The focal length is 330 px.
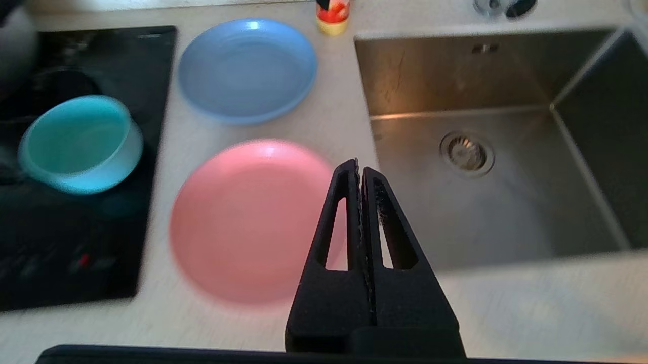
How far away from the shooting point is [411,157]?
68.5 centimetres

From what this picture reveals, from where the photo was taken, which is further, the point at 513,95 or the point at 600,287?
the point at 513,95

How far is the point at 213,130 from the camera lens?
44.5 cm

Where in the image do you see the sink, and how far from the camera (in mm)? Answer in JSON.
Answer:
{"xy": [582, 167], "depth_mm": 684}

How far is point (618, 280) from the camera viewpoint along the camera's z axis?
368 mm

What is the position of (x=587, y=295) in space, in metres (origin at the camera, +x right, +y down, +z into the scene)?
(0.291, 0.121, 0.360)

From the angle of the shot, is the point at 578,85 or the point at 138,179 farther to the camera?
the point at 578,85

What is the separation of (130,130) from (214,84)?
0.148 metres

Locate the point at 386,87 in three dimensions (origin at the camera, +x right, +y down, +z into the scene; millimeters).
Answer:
(123, -196, 654)

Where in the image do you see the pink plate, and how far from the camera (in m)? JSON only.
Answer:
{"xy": [253, 223], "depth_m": 0.393}

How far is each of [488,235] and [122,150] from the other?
606 mm

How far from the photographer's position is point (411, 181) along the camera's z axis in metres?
0.662

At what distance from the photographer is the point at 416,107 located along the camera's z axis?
714 mm

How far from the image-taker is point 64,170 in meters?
0.399

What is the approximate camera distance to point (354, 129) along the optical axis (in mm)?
453

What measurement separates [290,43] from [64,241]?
0.398 m

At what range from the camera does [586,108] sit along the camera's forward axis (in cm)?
68.0

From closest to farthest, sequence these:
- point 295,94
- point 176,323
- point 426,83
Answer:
1. point 176,323
2. point 295,94
3. point 426,83

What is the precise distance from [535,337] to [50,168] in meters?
0.573
